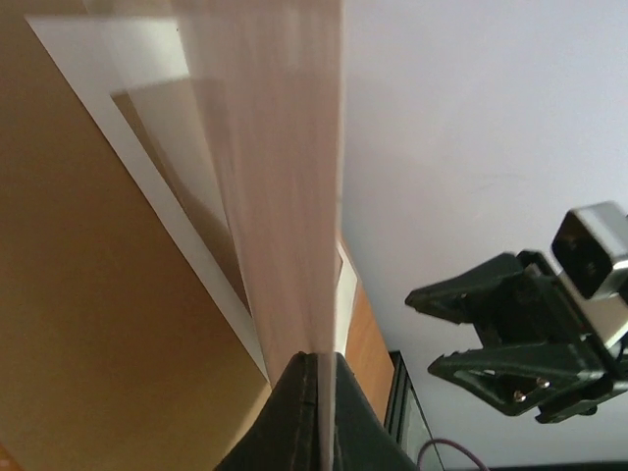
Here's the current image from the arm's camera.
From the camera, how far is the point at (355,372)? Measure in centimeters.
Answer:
Approx. 49.6 cm
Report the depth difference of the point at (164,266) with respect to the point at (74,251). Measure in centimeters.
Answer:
Approx. 5.4 cm
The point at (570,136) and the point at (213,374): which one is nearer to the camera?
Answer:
The point at (213,374)
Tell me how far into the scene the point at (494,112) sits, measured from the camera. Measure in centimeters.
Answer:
Approx. 55.5 cm
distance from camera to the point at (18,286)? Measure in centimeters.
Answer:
Approx. 17.4 cm
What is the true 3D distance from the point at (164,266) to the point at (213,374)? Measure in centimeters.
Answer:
Approx. 8.3 cm
